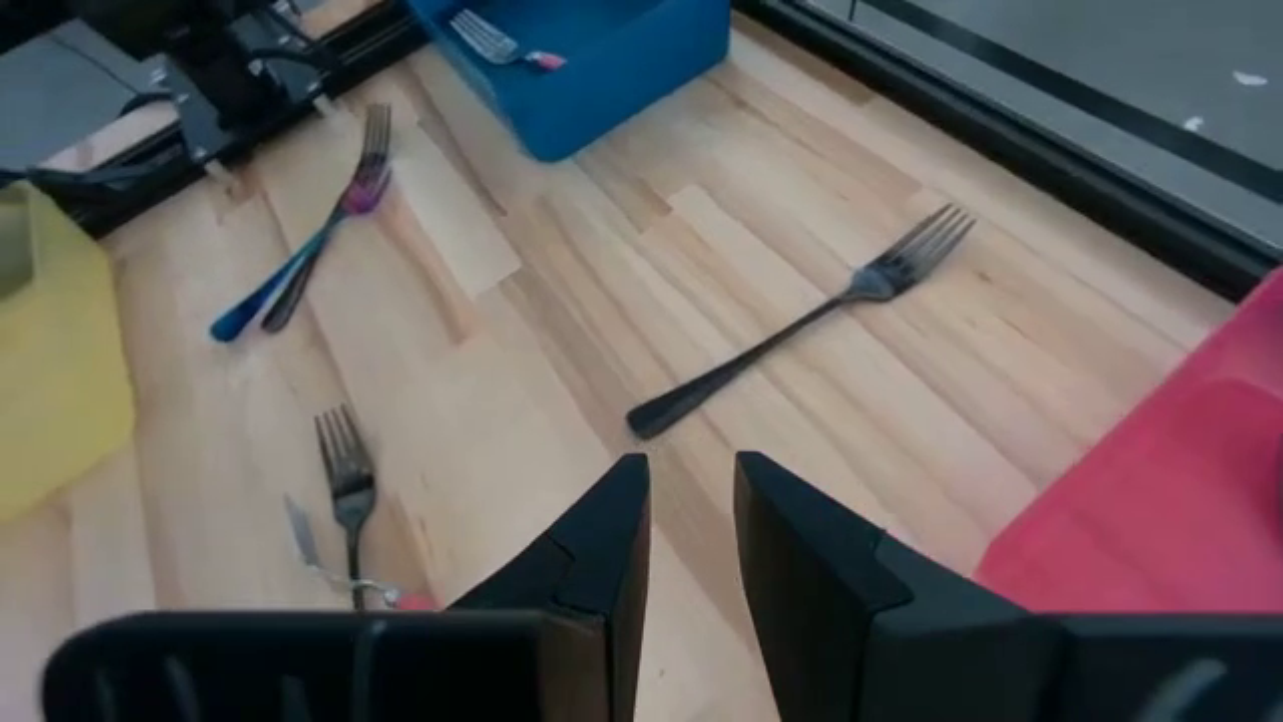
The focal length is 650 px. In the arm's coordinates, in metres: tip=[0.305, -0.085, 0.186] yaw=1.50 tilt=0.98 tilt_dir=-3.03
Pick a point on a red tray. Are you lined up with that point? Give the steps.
Red tray: pixel (1147, 534)
Where the gripper would land if lowered vertically: (781, 670)
Error right in the image ≈ 0.149 m
Error up in the image ≈ 0.044 m
Image right, in the arm's axes = (cos(yaw), sin(yaw)) = (cos(1.50), sin(1.50)) = (0.071, 0.997)
Image up, in the arm's axes = (-sin(yaw), cos(yaw)) = (-0.997, 0.071)
Move = error right × image right + error up × image up = 0.149 × (0.071, 0.997) + 0.044 × (-0.997, 0.071) = (-0.033, 0.152) m
Target = tip + move = (0.305, -0.085) + (-0.033, 0.152) = (0.272, 0.067) m
Distance to move = √((-0.033)² + 0.152²) = 0.156 m
Lined up (within 0.02 m)? 0.156 ≥ 0.02, so no
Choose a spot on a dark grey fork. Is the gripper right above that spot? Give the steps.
Dark grey fork: pixel (349, 468)
Where the gripper would land if lowered vertically: (781, 670)
Error right in the image ≈ -0.224 m
Error up in the image ≈ 0.108 m
Image right, in the arm's axes = (cos(yaw), sin(yaw)) = (cos(1.50), sin(1.50)) = (0.071, 0.997)
Image up, in the arm's axes = (-sin(yaw), cos(yaw)) = (-0.997, 0.071)
Move = error right × image right + error up × image up = -0.224 × (0.071, 0.997) + 0.108 × (-0.997, 0.071) = (-0.124, -0.216) m
Target = tip + move = (0.305, -0.085) + (-0.124, -0.216) = (0.181, -0.301) m
Distance to move = √((-0.124)² + (-0.216)²) = 0.249 m
Lined up (within 0.02 m)? 0.249 ≥ 0.02, so no
